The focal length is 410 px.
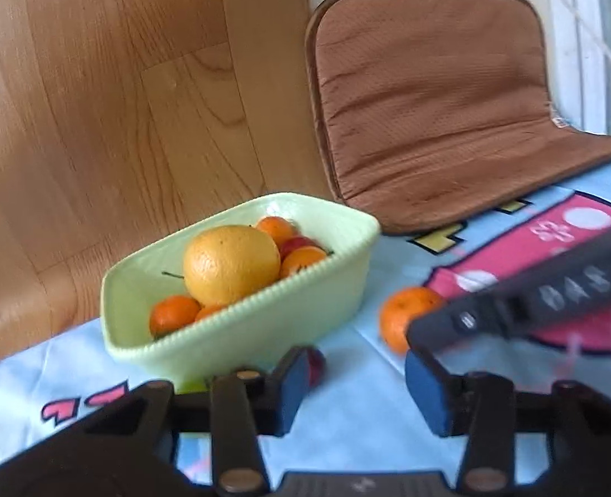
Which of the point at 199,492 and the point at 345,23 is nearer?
the point at 199,492

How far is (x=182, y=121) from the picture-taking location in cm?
38.1

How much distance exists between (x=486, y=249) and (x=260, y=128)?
256 mm

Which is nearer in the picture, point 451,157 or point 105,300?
point 105,300

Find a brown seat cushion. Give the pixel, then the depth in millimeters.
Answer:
(436, 100), 451 millimeters

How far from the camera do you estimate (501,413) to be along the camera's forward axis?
0.078 m

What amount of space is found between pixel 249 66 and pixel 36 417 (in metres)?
0.360

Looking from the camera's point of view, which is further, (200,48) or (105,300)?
(200,48)

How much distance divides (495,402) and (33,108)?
409 mm

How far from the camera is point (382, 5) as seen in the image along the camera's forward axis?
39.1cm

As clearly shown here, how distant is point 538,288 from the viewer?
11.8cm

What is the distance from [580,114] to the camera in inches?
20.78

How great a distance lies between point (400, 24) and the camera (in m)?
0.403

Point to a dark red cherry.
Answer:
(317, 366)

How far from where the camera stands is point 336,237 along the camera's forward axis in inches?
11.62

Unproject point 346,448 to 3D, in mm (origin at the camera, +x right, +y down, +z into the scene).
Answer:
(16, 89, 169)

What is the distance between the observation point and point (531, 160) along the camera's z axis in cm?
40.8

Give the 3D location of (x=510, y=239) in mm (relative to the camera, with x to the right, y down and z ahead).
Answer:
(154, -8, 285)

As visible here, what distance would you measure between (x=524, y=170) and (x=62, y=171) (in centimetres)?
46.1
